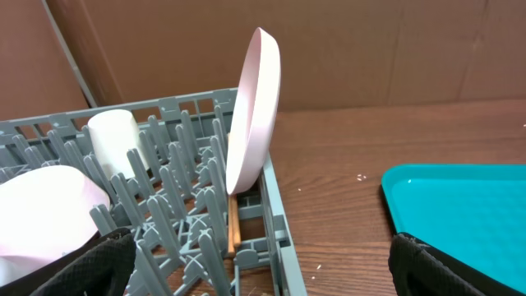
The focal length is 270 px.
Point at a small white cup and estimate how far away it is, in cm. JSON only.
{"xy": [112, 126], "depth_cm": 35.5}
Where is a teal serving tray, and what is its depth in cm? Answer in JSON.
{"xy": [457, 202], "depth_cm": 31.9}
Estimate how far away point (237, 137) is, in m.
0.36
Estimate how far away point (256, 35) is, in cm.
28.6
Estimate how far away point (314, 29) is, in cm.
52.5
